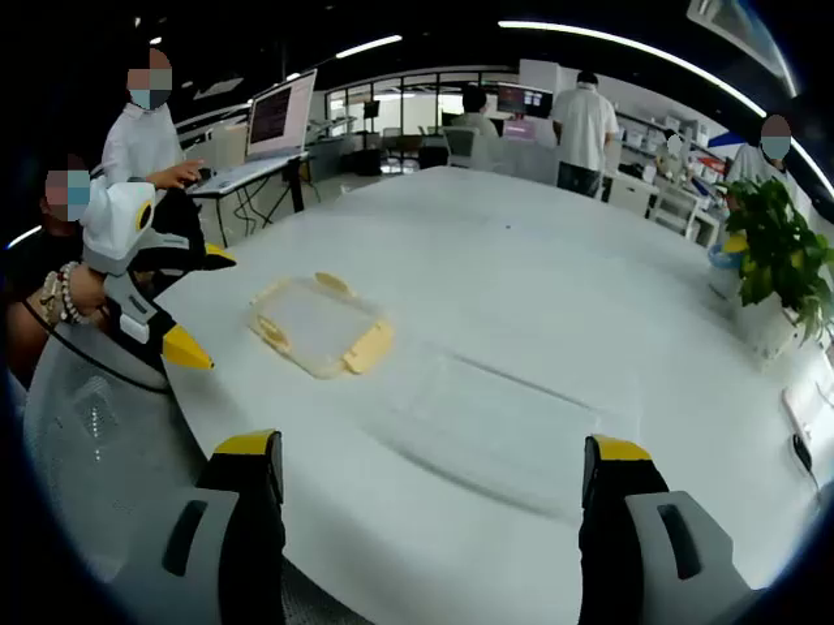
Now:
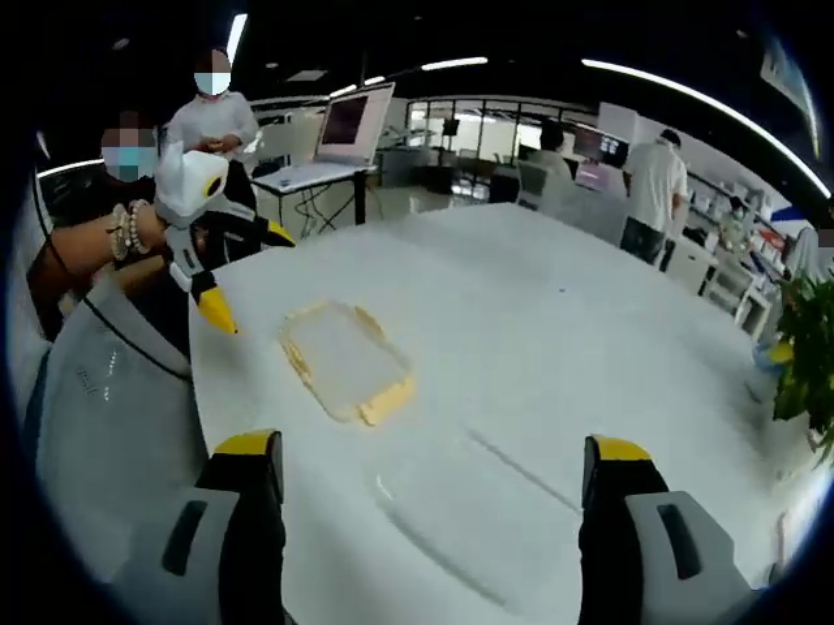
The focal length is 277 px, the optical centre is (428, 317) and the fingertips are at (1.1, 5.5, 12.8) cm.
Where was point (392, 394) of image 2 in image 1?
[372, 337]
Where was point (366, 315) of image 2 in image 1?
[329, 277]
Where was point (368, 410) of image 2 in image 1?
[352, 359]
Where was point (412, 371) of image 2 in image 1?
[384, 316]
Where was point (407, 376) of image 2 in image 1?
[380, 321]
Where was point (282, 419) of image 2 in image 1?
[267, 395]
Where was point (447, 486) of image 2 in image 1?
[448, 409]
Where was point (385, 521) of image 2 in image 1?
[394, 460]
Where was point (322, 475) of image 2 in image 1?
[316, 435]
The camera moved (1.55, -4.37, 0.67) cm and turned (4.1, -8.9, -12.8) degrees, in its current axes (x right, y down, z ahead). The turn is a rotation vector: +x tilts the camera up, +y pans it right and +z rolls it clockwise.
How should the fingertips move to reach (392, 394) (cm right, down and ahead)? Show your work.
In image 1: (372, 337)
Lens distortion: small
Corrected for the turn = (372, 337) rotated by (-4.1, 8.9, 12.8) degrees = (410, 348)
Parallax in y = 348 - 394 = -46 px
Pixels from centre = 348 - 317 = 31 px
Depth = (focal length * move down - pixels from centre * move ahead) / parallax = (277 * (-4.37) - 31 * 0.67) / (-46) = (-1210.49 - 20.77) / (-46) = -1231.26 / (-46) = 26.8 cm
Right of the camera ≈ -3.6 cm
Down from the camera ≈ 7.7 cm
Offset = (right, down, depth) - fingertips = (-3.6, 7.7, 26.8) - (1.1, 5.5, 12.8) = (-4.7, 2.2, 14.0) cm
Is that point where the fingertips would close? no
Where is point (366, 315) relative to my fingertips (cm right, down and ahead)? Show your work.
In image 1: (329, 277)
Lens distortion: too large to triangulate
Estimated depth ≈ 31.9 cm
Right of the camera = (x - centre x) * depth / focal length = (366 - 428) * 31.9 / 277 = -7.1 cm
Down from the camera = (y - centre y) * depth / focal length = (315 - 317) * 31.9 / 277 = -0.2 cm
Offset = (right, down, depth) - fingertips = (-7.1, -0.2, 31.9) - (1.1, 5.5, 12.8) = (-8.2, -5.7, 19.1) cm
Is that point where the fingertips would close? no
